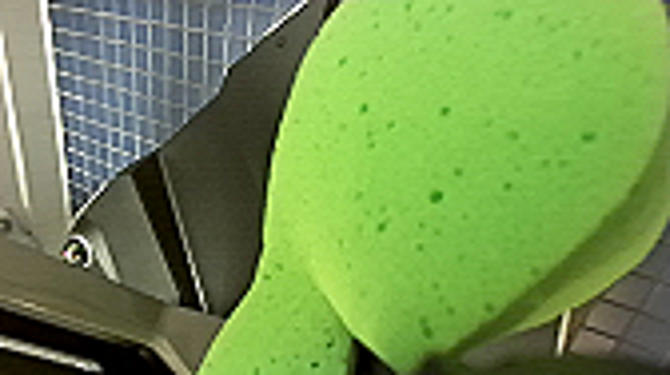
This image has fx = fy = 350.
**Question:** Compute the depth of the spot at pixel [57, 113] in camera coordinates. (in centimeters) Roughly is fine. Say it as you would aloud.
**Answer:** Ninety-six centimetres.

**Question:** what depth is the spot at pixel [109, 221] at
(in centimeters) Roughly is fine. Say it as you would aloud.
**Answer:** Forty-nine centimetres.

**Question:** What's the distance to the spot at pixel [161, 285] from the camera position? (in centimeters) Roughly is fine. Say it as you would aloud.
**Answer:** Forty-five centimetres.

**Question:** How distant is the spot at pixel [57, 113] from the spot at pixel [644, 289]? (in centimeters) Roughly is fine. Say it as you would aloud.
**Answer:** One hundred thirty-two centimetres.

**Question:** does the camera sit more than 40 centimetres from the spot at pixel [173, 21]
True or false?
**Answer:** True.

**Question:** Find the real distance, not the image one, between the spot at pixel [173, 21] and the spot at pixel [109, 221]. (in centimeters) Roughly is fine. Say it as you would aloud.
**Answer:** Forty-three centimetres.

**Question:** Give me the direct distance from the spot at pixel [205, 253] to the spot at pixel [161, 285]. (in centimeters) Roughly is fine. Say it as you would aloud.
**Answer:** Seven centimetres.

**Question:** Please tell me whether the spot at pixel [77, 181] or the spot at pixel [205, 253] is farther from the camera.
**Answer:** The spot at pixel [77, 181].

